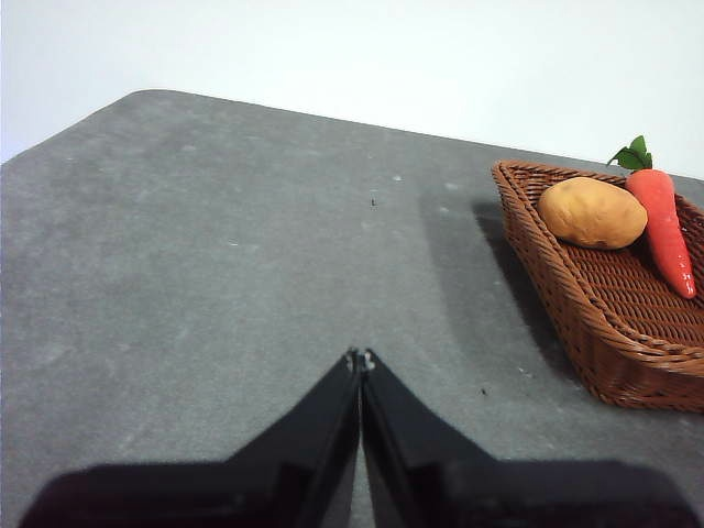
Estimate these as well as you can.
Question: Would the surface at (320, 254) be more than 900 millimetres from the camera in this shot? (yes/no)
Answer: No.

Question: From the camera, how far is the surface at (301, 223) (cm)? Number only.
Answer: 44.9

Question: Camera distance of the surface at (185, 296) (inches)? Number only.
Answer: 13.2

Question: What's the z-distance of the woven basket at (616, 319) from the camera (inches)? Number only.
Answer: 10.8

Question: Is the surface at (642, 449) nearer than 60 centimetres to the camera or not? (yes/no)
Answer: Yes.

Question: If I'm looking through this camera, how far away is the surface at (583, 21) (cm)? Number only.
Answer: 68.0

